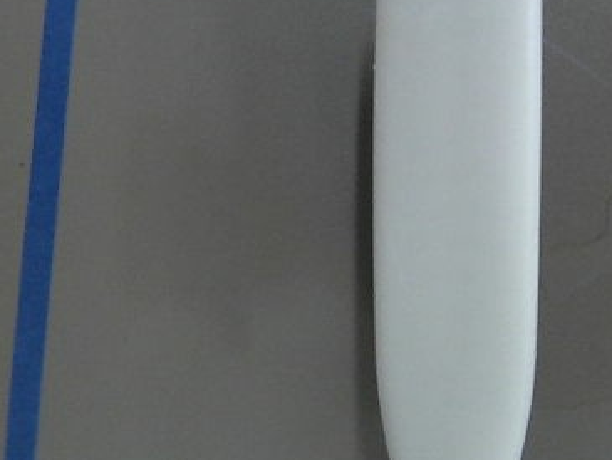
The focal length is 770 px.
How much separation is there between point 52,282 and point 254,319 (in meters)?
0.065

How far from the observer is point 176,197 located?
0.801 ft

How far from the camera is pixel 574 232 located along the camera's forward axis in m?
0.227

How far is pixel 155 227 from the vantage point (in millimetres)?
246

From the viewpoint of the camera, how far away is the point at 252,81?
0.779 feet

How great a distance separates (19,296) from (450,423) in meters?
0.141

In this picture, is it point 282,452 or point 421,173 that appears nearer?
point 421,173

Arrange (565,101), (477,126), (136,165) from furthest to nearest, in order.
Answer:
(136,165)
(565,101)
(477,126)

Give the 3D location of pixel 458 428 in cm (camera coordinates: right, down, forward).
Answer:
(3.9, 5.1, 20.1)

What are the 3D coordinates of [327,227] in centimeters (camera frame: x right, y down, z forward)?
(0.7, -0.1, 23.8)

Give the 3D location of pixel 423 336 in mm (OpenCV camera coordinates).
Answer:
(30, 27, 201)

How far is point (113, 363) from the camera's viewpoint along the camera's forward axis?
0.826 ft

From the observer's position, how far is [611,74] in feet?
0.727

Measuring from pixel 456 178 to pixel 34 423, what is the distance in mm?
157

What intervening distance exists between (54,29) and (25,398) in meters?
0.117

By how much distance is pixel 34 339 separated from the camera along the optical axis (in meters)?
0.255

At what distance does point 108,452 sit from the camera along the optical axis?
255mm

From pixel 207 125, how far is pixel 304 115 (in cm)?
3.0

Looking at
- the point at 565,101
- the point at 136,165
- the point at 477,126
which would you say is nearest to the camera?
the point at 477,126

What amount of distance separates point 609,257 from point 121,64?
0.525 ft

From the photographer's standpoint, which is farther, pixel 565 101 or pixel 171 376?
pixel 171 376

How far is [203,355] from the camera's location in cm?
24.7

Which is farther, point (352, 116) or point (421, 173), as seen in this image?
point (352, 116)
